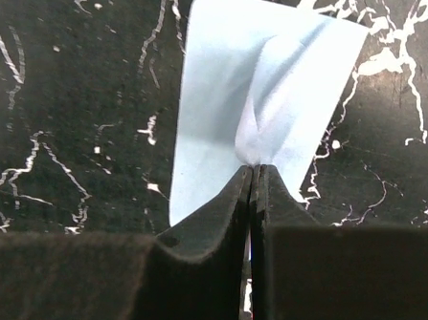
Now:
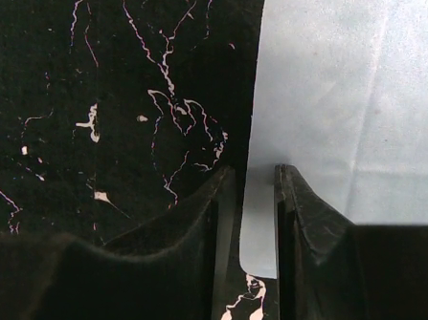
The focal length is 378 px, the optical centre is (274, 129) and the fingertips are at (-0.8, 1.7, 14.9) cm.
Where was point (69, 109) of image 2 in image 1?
[134, 119]
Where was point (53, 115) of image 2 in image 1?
[121, 123]
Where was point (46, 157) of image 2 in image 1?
[113, 155]
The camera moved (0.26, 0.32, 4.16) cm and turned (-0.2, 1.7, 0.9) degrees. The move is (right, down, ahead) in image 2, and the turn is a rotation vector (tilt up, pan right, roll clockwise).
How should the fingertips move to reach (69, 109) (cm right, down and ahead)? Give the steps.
In image 1: (134, 119)
Lens distortion: small
Corrected for the turn = (134, 119) rotated by (0.2, -1.7, -0.9) degrees = (121, 120)
Shift in x = 121 - 69 = 52 px
Pixels from centre = 121 - 274 = -153 px
Depth = (focal length * move right - pixels from centre * move ahead) / shift = (378 * 0.26 - (-153) * 4.16) / 52 = (98.28 - (-636.48)) / 52 = 734.76 / 52 = 14.1 cm
Right of the camera = (x - centre x) * depth / focal length = (69 - 274) * 14.1 / 378 = -7.6 cm
Down from the camera = (y - centre y) * depth / focal length = (109 - 129) * 14.1 / 378 = -0.7 cm
Offset = (right, down, depth) - fingertips = (-7.6, -0.7, 14.1) - (-0.8, 1.7, 14.9) = (-6.8, -2.4, -0.8) cm
Would closing now pinch that exact spot? no
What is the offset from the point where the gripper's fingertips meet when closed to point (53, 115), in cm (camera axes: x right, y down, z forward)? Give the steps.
In image 1: (121, 123)
Lens distortion: small
Corrected for the turn = (121, 123) rotated by (0.2, -1.7, -0.9) degrees = (108, 124)
Shift in x = 108 - 53 = 55 px
Pixels from centre = 108 - 274 = -166 px
Depth = (focal length * move right - pixels from centre * move ahead) / shift = (378 * 0.26 - (-166) * 4.16) / 55 = (98.28 - (-690.56)) / 55 = 788.84 / 55 = 14.3 cm
Right of the camera ≈ -8.5 cm
Down from the camera ≈ -0.6 cm
Offset = (right, down, depth) - fingertips = (-8.5, -0.6, 14.3) - (-0.8, 1.7, 14.9) = (-7.7, -2.3, -0.6) cm
Would closing now pinch that exact spot? no
